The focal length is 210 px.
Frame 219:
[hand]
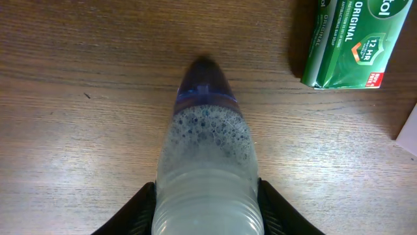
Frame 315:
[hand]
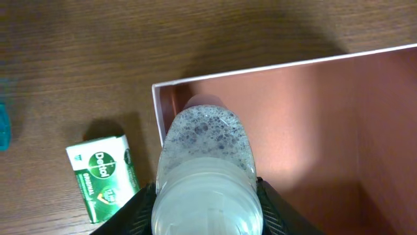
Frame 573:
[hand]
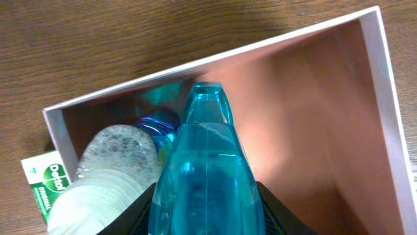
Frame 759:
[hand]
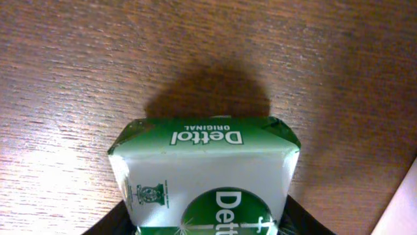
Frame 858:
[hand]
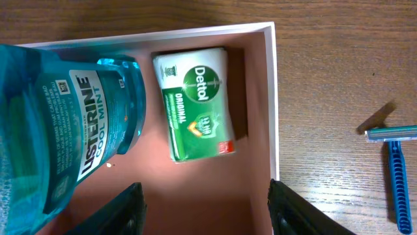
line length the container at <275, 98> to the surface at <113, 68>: 10.8 cm
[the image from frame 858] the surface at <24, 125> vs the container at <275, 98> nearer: The surface at <24, 125>
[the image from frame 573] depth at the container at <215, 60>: 11.9 cm
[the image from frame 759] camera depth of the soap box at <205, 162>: 5.7 cm
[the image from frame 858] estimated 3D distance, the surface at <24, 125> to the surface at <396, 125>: 27.4 cm
